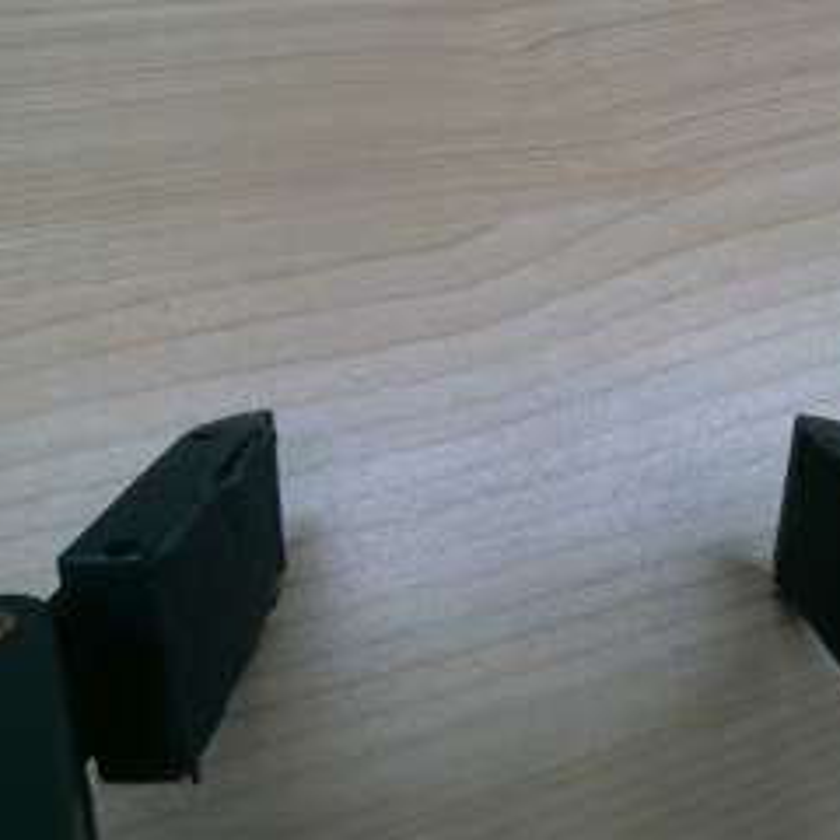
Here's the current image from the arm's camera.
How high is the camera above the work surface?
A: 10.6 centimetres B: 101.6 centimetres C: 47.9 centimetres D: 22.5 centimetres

A

